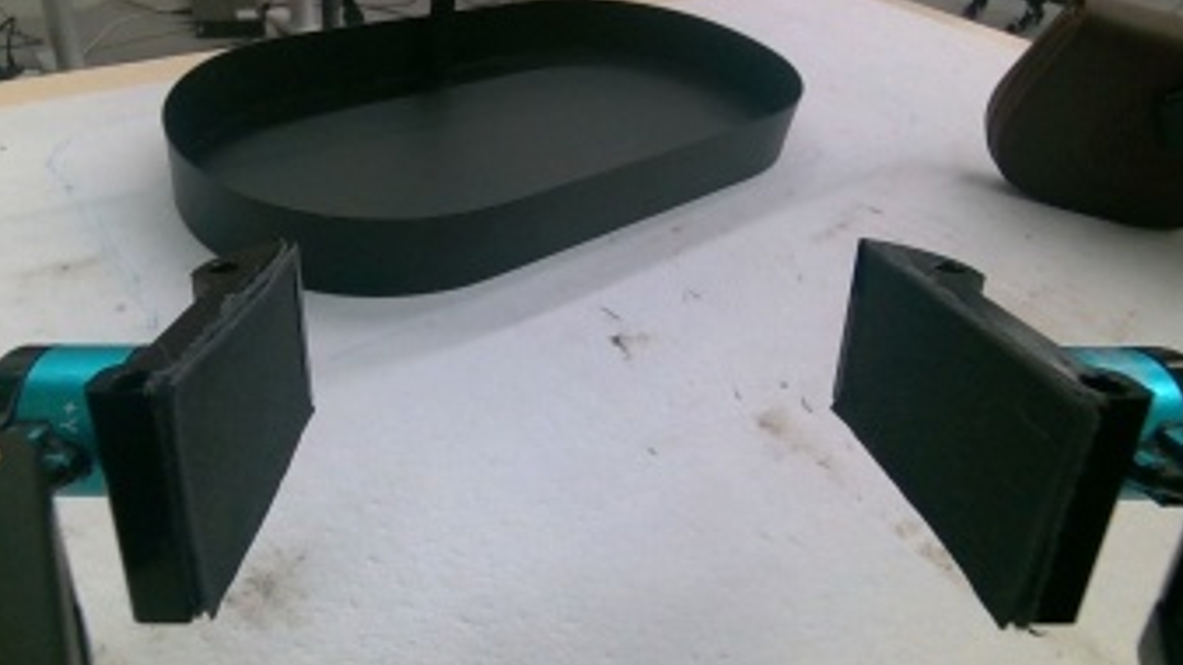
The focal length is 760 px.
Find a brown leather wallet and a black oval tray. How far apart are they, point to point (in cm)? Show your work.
Brown leather wallet: at (1118, 131), depth: about 31.8 cm
Black oval tray: at (432, 148), depth: about 33.0 cm
Difference across the image: about 29.1 cm
Depth difference = 33.0 - 31.8 = 1.2 cm
Total distance = sqrt(difference across the image^2 + depth difference^2) = sqrt(29.1^2 + 1.2^2) = 29.1 cm
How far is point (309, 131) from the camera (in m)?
0.329
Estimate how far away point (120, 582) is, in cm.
16.3
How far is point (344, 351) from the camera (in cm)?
22.6
